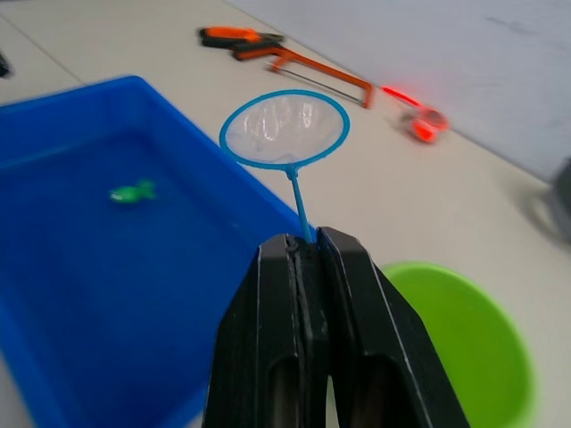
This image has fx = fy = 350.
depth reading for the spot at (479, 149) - 57.0 centimeters
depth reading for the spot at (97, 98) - 34.2 centimeters
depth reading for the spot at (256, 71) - 59.0 centimeters
